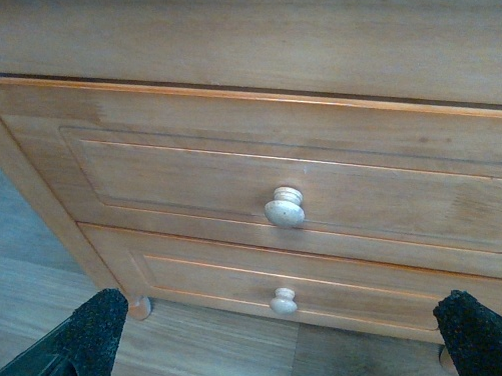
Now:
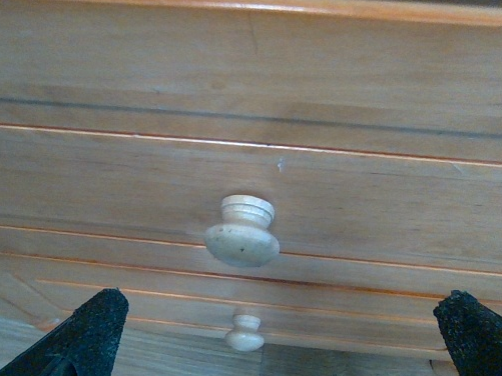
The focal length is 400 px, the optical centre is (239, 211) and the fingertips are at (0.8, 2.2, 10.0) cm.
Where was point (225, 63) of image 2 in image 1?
[280, 121]
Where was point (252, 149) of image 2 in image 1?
[290, 161]
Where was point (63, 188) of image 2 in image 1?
[187, 183]
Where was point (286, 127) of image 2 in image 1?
[307, 150]
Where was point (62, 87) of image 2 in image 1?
[204, 130]
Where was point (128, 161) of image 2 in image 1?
[227, 167]
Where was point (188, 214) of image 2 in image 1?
[254, 200]
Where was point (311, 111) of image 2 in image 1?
[318, 143]
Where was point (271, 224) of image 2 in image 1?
[300, 204]
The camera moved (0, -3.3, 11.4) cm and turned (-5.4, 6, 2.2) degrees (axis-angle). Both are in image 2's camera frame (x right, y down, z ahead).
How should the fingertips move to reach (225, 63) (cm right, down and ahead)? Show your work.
In image 1: (280, 121)
Lens distortion: small, but there's too little parallax to triangulate reliably
Depth by eye ~ 8.8 cm
Right of the camera = (x - centre x) * depth / focal length = (225 - 239) * 8.8 / 400 = -0.3 cm
Down from the camera = (y - centre y) * depth / focal length = (63 - 211) * 8.8 / 400 = -3.3 cm
Offset = (right, down, depth) - fingertips = (-0.3, -3.3, 8.8) - (0.8, 2.2, 10.0) = (-1.1, -5.5, -1.2) cm
Between the fingers? no
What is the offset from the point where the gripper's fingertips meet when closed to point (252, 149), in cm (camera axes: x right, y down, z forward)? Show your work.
In image 1: (290, 161)
Lens distortion: small
Without the rotation = (290, 161) rotated by (5.4, -6, -2.2) degrees = (246, 122)
Parallax in y = 122 - 149 = -27 px
Pixels from centre = 122 - 211 = -89 px
Depth = (focal length * move down - pixels from centre * move ahead) / parallax = (400 * (-3.3) - (-89) * 11.4) / (-27) = (-1320 - (-1014.6)) / (-27) = -305.4 / (-27) = 11.3 cm
Right of the camera = (x - centre x) * depth / focal length = (252 - 239) * 11.3 / 400 = 0.4 cm
Down from the camera = (y - centre y) * depth / focal length = (149 - 211) * 11.3 / 400 = -1.8 cm
Offset = (right, down, depth) - fingertips = (0.4, -1.8, 11.3) - (0.8, 2.2, 10.0) = (-0.4, -4.0, 1.3) cm
Between the fingers? no
